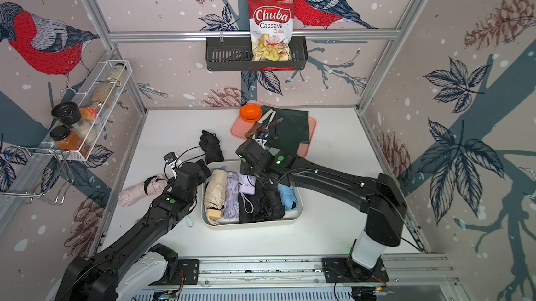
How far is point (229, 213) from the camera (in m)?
0.818
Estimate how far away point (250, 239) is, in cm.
81.9
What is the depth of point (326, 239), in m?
0.820
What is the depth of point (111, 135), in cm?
100.9
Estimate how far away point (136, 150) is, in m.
1.067
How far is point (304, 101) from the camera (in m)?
1.264
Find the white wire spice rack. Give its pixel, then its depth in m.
(97, 102), 0.762 m
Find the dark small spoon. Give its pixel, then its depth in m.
(275, 137), 1.080 m
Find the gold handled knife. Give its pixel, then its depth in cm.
(257, 125), 115.6 cm
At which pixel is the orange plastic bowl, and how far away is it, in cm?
(249, 112), 114.3 cm
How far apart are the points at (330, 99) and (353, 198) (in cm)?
87.1
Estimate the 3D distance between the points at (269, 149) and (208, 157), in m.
0.272
